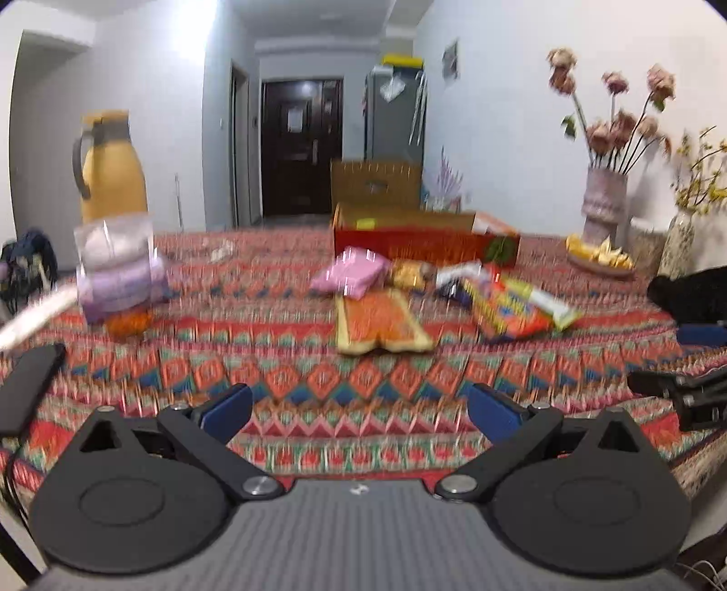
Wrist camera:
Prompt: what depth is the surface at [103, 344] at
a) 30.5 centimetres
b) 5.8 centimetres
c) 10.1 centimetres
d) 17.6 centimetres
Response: a

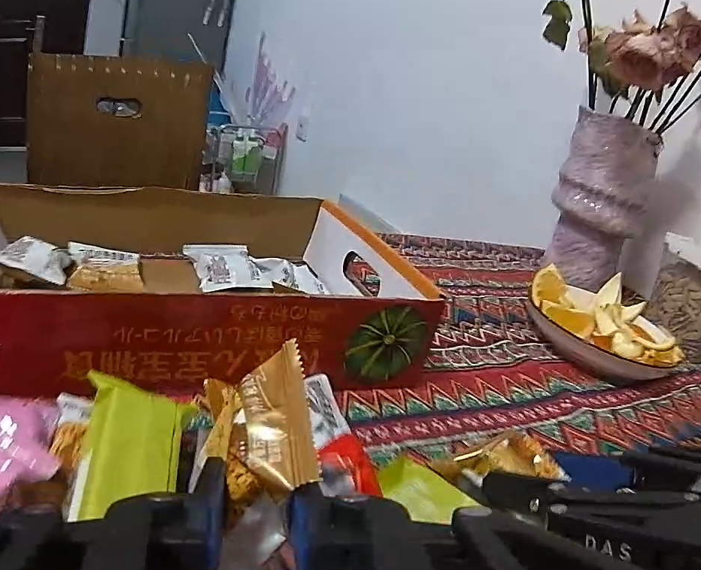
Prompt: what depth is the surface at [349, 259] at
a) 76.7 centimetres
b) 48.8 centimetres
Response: b

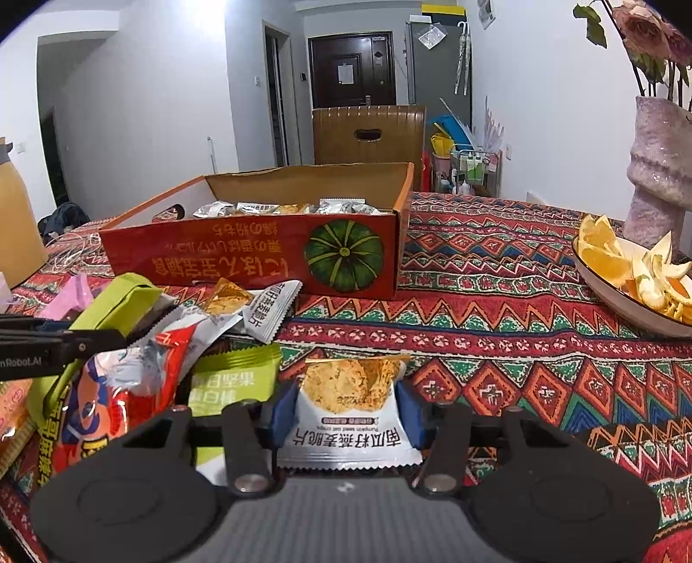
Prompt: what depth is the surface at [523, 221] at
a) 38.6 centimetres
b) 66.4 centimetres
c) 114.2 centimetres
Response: a

